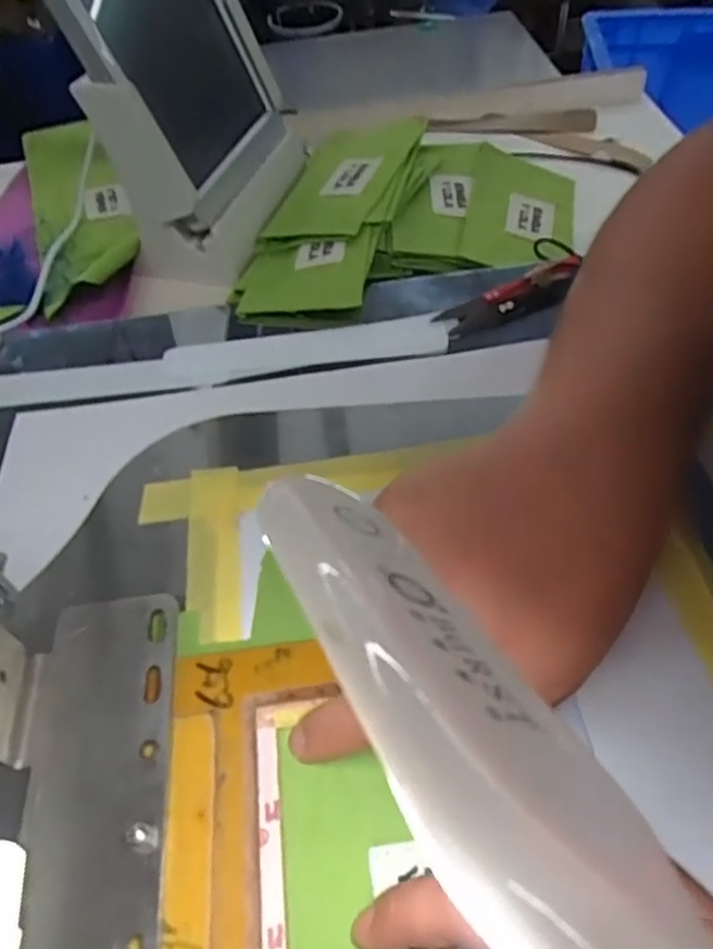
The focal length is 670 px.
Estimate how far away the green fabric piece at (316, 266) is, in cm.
44.3
